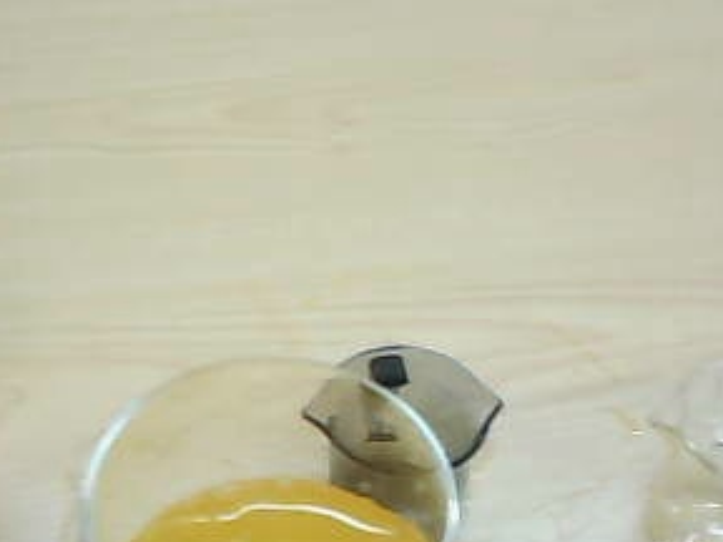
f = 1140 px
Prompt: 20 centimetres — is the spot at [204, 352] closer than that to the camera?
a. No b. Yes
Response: a

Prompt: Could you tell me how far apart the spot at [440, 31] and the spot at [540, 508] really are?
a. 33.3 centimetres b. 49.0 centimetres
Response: a

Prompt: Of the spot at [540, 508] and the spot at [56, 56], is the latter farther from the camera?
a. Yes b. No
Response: a

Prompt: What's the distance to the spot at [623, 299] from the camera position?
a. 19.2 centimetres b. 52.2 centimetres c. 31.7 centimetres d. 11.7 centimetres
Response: b

